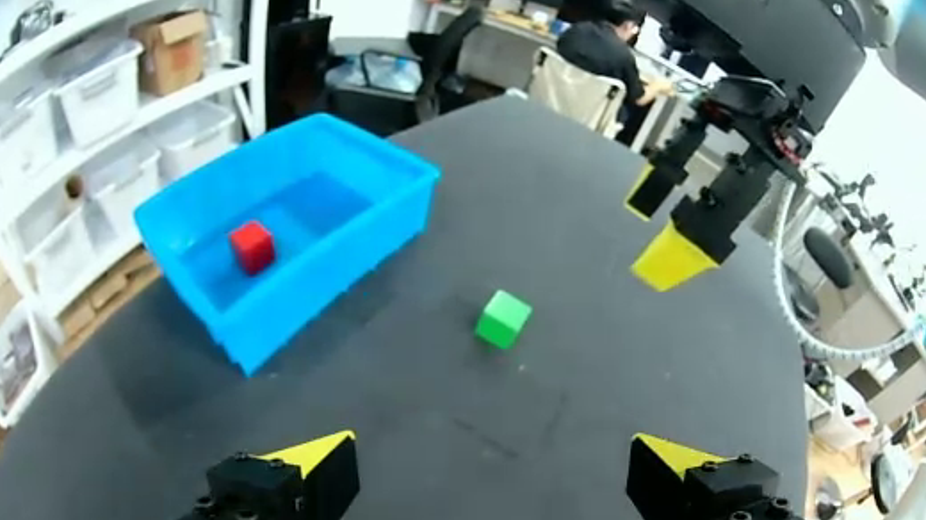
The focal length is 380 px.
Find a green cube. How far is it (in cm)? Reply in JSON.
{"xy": [506, 314], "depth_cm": 28.7}
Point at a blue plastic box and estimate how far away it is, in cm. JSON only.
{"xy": [341, 198], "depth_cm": 35.8}
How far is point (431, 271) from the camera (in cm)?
33.3
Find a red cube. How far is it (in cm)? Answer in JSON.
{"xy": [253, 246], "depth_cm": 25.3}
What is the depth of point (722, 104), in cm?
13.7
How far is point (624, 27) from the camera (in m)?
1.569
